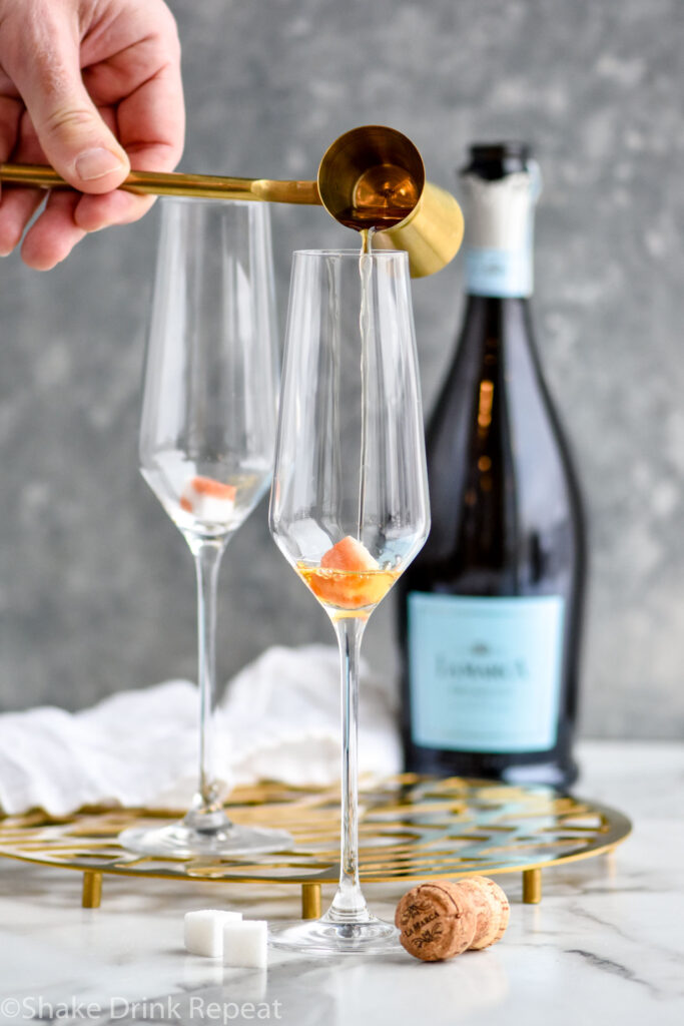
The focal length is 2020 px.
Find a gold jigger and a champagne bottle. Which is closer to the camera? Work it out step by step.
Gold jigger: at (390, 197), depth ≈ 74.4 cm
Champagne bottle: at (497, 523), depth ≈ 102.3 cm
Compare the depths: 74.4 < 102.3
Answer: gold jigger
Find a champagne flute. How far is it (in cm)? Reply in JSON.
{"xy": [347, 502], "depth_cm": 68.3}
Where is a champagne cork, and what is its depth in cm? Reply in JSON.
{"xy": [452, 917], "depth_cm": 68.0}
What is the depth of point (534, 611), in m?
0.98
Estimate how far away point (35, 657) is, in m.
1.18
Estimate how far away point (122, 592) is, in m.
1.18
